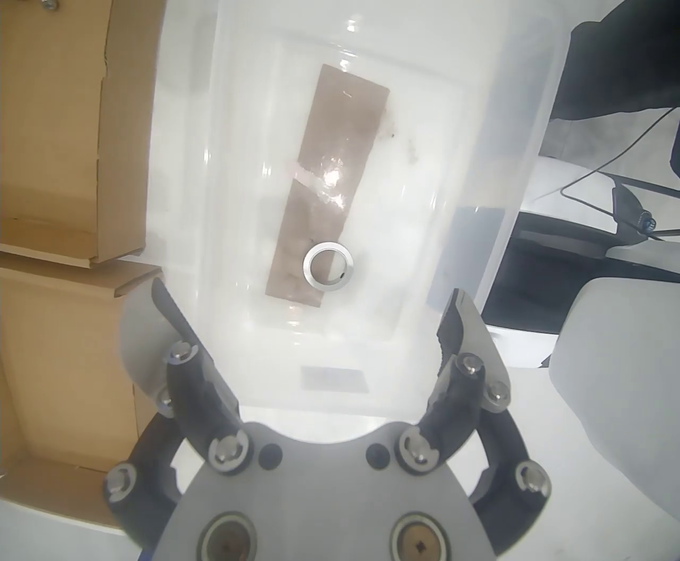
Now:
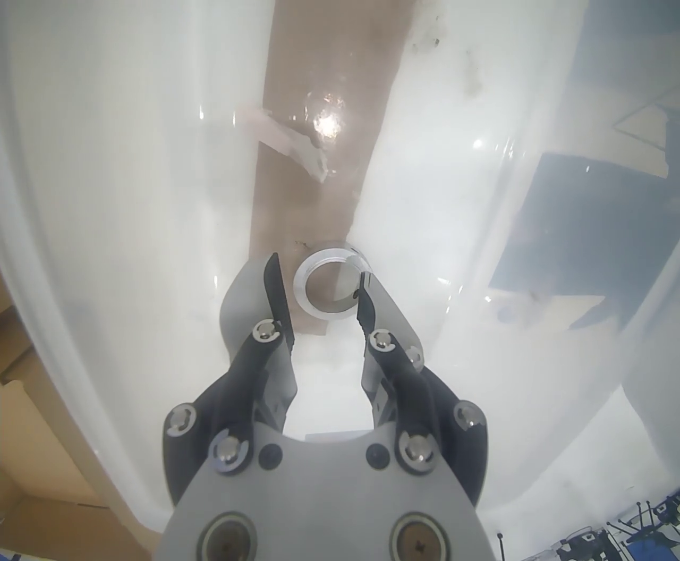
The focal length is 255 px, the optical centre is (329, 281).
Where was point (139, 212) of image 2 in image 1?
[215, 210]
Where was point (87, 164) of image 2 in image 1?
[190, 179]
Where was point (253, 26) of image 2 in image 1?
[298, 120]
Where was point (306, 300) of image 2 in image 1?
[310, 274]
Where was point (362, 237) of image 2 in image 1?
[348, 239]
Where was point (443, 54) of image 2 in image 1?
[396, 142]
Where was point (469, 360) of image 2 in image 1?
[421, 340]
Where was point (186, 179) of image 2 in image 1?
[247, 194]
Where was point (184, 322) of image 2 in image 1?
[224, 287]
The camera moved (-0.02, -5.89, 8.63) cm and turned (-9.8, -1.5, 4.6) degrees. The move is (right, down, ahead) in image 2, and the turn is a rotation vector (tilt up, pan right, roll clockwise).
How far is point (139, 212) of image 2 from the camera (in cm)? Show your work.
Match in image 1: (215, 210)
Lens distortion: too large to triangulate
Estimated depth ≈ 14.1 cm
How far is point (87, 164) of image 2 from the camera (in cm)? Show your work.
Match in image 1: (190, 179)
Lens distortion: too large to triangulate
Estimated depth ≈ 12.7 cm
